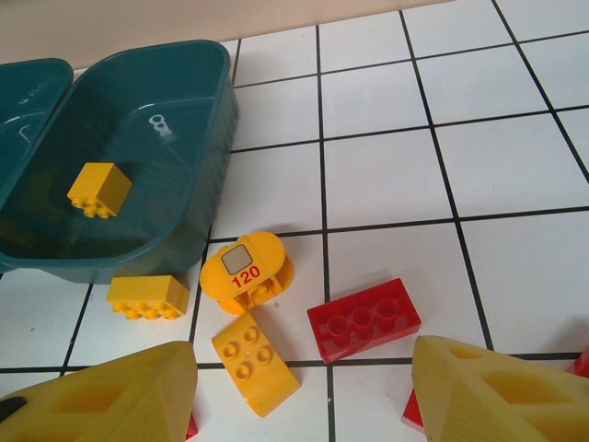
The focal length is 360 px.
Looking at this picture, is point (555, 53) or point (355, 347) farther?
point (555, 53)

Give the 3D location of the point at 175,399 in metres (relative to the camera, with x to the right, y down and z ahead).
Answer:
(-0.026, 0.039, 0.080)

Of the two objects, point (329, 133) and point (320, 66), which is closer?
point (329, 133)

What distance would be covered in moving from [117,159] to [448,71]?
34.9 centimetres

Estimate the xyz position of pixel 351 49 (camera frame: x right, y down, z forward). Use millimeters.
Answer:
(64, -198, 407)

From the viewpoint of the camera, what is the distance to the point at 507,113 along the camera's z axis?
12.46 inches

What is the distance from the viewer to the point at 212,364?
9.85 inches

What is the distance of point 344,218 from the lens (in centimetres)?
29.2

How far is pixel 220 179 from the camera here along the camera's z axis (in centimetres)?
31.9

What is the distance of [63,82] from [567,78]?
483mm

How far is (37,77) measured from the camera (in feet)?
1.381

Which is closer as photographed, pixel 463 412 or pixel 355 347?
pixel 463 412

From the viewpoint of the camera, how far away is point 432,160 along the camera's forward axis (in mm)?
305

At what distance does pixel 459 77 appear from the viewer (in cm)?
35.1

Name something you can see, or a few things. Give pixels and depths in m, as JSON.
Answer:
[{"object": "curved yellow brick", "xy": [253, 360], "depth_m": 0.228}, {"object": "flat red brick", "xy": [363, 318], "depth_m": 0.225}]

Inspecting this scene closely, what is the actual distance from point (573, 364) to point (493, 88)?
24.5cm

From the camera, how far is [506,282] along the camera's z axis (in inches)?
9.49

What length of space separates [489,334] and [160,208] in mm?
279
